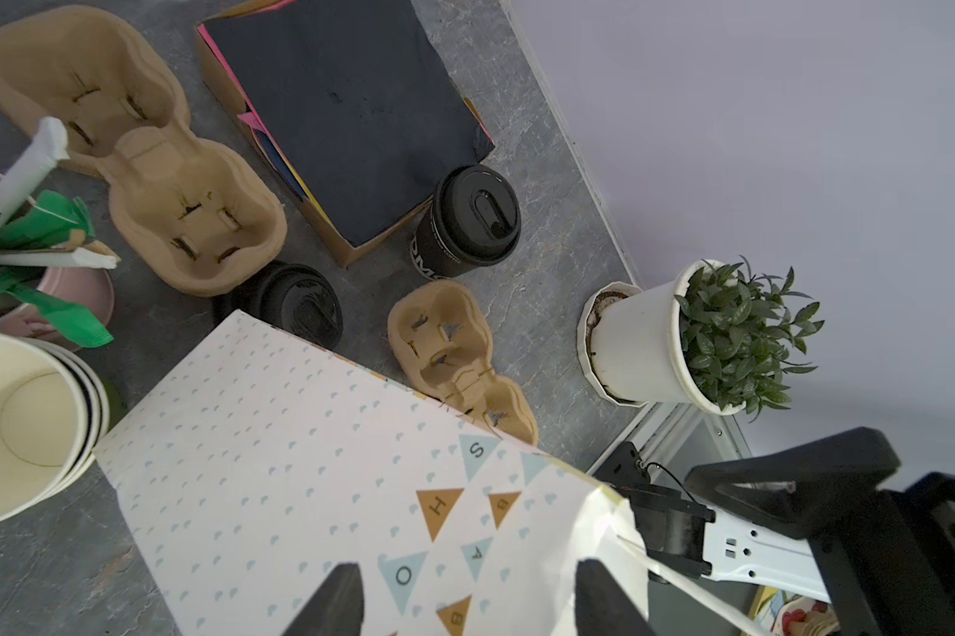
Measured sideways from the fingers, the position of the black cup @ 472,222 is 12 millimetres right.
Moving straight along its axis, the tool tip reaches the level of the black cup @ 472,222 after 300 millimetres.
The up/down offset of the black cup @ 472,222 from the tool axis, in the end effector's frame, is 26 millimetres up.
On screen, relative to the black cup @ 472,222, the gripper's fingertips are lower.
